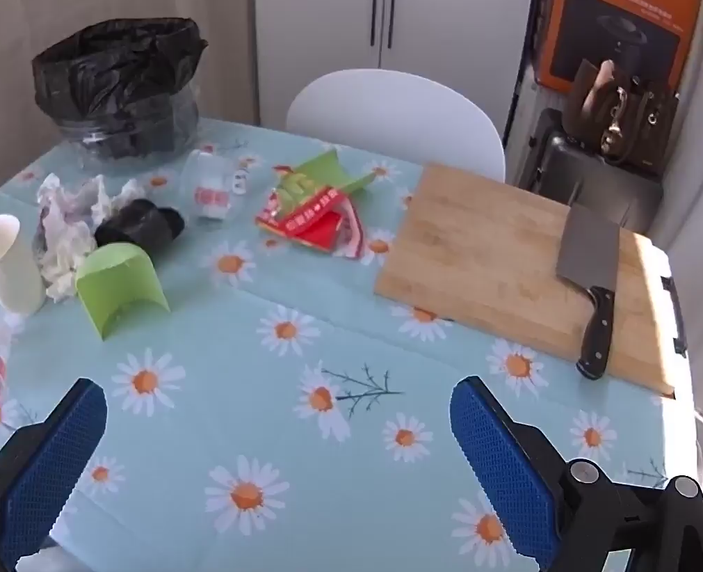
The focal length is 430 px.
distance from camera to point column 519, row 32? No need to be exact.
Looks like 116 centimeters.

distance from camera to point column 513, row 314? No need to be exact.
Looks like 40 centimeters.

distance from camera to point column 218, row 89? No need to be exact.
Looks like 134 centimeters.

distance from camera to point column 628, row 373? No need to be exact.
Looks like 37 centimeters.

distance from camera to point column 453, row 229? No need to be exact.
Looks like 47 centimeters.

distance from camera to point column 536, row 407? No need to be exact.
Looks like 35 centimeters.

